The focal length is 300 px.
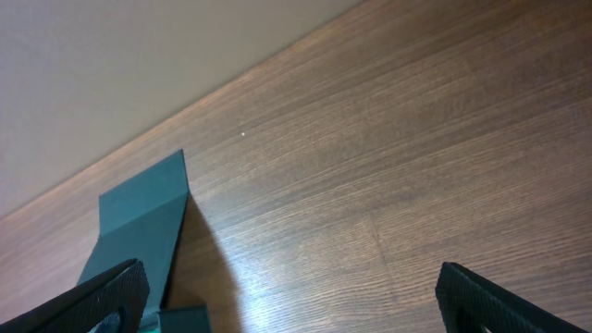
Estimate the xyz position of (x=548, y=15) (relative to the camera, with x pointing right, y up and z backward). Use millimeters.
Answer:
(280, 165, -328)

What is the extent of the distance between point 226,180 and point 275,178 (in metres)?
0.081

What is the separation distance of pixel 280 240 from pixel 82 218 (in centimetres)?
41.1

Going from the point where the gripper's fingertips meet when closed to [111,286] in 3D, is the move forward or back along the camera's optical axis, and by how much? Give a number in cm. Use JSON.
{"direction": "back", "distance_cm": 1.8}

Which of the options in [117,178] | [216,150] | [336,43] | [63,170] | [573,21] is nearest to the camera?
[573,21]

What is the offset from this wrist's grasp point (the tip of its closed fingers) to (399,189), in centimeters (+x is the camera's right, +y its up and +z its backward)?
(12.0, 0.8, -24.3)

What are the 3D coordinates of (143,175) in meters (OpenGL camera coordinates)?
(-0.257, -0.017, -0.514)

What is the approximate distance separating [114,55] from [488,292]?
47.5 cm

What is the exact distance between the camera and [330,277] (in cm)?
34.0

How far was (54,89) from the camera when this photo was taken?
0.423 m

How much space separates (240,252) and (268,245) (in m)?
0.043

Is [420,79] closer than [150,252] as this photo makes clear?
Yes

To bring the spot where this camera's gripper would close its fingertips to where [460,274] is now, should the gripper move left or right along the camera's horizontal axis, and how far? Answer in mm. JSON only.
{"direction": "right", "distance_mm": 47}

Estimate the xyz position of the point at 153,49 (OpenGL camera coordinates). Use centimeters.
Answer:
(-19.3, 16.0, -41.2)

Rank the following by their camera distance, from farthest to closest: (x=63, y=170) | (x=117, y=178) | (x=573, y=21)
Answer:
(x=63, y=170)
(x=117, y=178)
(x=573, y=21)

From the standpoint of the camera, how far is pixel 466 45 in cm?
35.4

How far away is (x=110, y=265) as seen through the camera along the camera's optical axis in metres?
0.436

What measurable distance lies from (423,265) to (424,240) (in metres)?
0.024

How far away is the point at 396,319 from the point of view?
30.2cm

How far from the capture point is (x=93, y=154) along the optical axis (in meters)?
0.567

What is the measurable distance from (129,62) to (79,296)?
43.3 centimetres

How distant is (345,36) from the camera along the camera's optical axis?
1.406ft

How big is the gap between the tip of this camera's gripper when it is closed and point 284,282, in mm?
286

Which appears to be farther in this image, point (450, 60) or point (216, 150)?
point (216, 150)

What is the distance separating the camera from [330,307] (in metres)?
0.330

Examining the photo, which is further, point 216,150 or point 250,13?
point 216,150

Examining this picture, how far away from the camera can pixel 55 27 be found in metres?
0.350
